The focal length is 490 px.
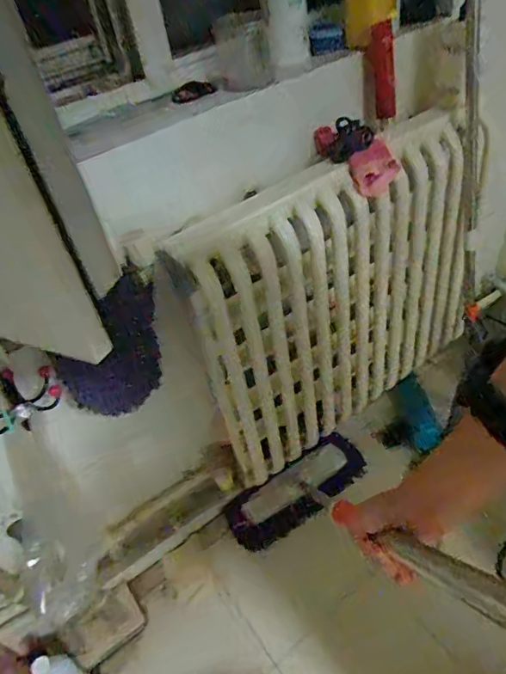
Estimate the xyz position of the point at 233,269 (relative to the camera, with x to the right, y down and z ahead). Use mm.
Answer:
(-31, -109, 786)

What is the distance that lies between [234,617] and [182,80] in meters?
1.091

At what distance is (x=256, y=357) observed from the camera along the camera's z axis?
0.939 meters

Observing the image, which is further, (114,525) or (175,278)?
(114,525)

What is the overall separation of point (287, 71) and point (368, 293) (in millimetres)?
450

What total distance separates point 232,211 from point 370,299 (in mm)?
418

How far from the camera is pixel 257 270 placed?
0.819 meters

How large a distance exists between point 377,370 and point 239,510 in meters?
0.487

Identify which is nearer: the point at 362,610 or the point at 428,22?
the point at 428,22

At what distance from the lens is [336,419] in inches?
46.24

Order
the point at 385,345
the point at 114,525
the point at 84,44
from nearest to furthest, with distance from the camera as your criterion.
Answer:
1. the point at 84,44
2. the point at 114,525
3. the point at 385,345

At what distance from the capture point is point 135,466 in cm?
99.5

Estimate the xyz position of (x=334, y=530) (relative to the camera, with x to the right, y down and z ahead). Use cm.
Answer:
(19.8, 47.1, 119.2)

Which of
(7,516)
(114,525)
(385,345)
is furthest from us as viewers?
(385,345)

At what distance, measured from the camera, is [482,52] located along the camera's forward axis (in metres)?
0.862

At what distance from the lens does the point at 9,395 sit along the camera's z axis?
0.671 m

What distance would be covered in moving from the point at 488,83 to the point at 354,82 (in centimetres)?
28.0

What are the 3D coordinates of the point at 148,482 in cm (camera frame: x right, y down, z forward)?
(-21.9, 30.6, 102.5)

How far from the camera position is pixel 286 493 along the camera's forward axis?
124.7 cm

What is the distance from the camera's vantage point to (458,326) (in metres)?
1.235

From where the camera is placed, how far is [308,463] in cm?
132.4

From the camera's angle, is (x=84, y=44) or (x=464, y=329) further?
(x=464, y=329)

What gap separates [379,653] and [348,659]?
69mm
